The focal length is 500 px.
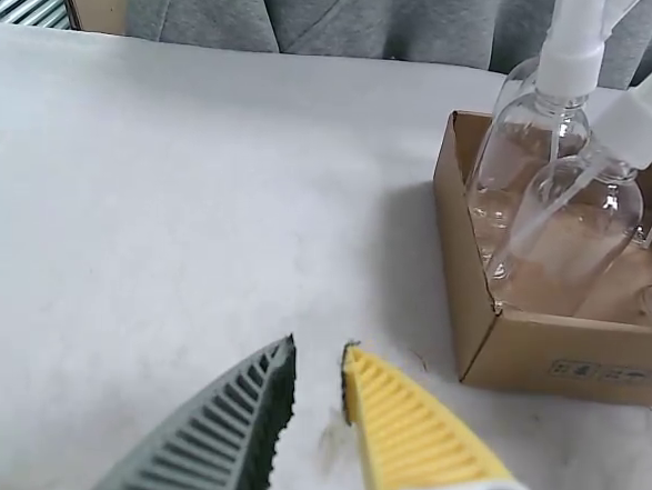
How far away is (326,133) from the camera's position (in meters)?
0.336

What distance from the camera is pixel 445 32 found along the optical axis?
0.422 meters

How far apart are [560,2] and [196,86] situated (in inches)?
9.99

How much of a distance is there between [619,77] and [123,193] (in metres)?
0.423

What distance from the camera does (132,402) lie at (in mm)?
196

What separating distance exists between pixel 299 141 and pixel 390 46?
0.557ft

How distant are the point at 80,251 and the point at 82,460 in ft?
0.341

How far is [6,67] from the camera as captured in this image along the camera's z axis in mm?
350

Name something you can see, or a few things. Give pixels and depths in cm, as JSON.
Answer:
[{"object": "box", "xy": [554, 352], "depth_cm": 19.2}]

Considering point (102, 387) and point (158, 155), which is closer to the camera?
point (102, 387)

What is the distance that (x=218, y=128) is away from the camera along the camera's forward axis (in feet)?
1.076

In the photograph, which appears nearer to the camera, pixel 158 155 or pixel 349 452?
pixel 349 452

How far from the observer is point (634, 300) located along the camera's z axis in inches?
10.29

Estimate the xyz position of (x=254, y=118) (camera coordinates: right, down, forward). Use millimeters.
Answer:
(-48, -86, 340)

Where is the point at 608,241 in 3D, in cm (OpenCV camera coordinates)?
(10.1, -0.1, 18.0)

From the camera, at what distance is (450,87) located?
395 millimetres

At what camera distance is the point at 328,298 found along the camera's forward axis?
24.0 cm

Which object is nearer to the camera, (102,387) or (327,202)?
(102,387)
